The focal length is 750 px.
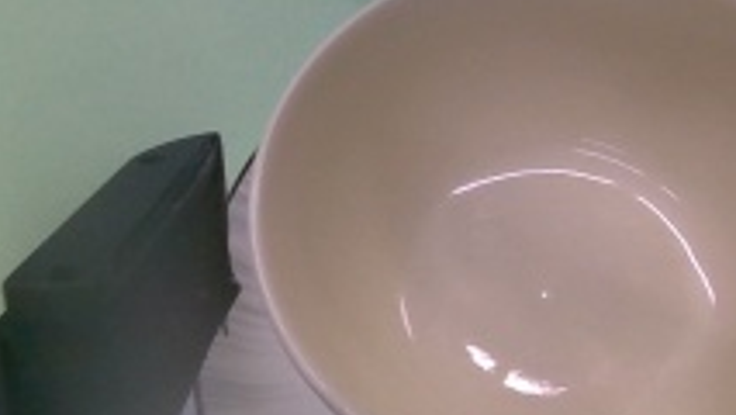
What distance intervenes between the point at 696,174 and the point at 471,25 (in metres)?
0.07

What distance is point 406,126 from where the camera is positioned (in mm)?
184

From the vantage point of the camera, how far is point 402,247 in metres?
0.19

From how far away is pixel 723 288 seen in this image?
0.18 meters

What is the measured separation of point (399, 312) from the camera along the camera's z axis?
0.625 feet

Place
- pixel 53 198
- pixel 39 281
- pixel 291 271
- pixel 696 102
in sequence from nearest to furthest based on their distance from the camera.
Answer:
pixel 39 281, pixel 291 271, pixel 696 102, pixel 53 198

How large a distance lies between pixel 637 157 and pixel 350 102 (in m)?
0.08

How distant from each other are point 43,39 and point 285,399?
183mm

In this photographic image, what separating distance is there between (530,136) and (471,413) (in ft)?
0.23

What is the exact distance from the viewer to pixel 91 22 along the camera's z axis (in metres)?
0.29

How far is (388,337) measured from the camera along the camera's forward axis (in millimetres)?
184

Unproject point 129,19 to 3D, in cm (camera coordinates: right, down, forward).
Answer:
(-9.1, -7.2, 28.8)

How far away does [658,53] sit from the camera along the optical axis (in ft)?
0.57

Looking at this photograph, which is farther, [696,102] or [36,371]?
[696,102]

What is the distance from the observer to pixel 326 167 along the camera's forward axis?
0.559 ft

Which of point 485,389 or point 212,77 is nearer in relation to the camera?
point 485,389

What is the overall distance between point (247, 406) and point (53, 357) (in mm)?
118

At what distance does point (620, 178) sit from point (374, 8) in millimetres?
80

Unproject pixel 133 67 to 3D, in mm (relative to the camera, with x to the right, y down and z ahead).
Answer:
(-85, -51, 275)

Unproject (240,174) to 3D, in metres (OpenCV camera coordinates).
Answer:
(-0.037, -0.010, 0.222)

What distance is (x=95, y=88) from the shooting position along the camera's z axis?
27.3 centimetres

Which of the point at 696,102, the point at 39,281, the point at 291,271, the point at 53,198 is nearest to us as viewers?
the point at 39,281

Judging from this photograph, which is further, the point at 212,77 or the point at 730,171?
the point at 212,77
